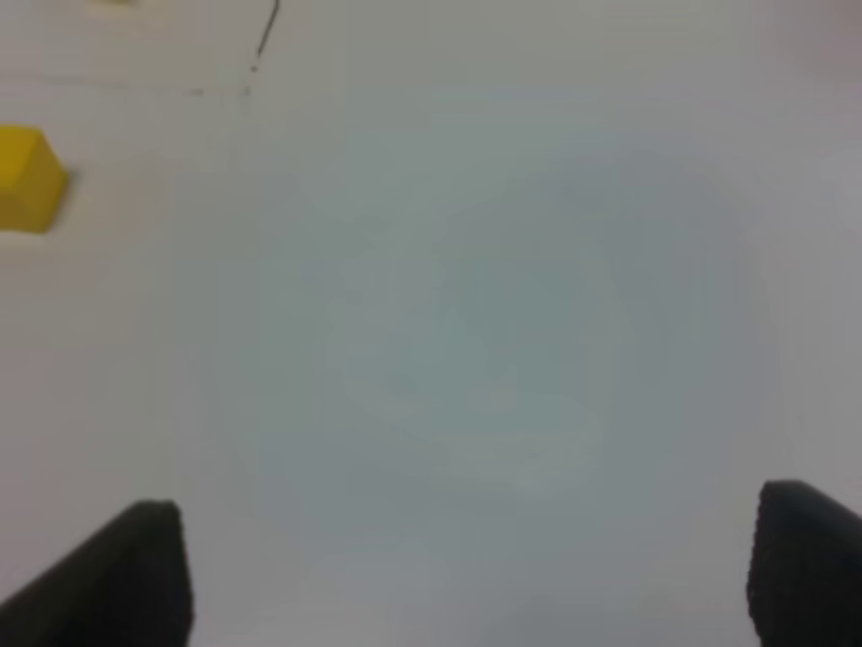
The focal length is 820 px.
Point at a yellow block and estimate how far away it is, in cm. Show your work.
Position in the image: (27, 179)
Edge pixels: (34, 127), (34, 233)
Size in the image = 233 - 127 = 106 px
Physical size: about 5.3 cm
Distance = focal length * physical size / size in the image = 820 * 5.3 / 106 = 41.0 cm
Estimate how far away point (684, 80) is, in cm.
51.5
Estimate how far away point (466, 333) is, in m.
0.407
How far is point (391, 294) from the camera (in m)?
0.417
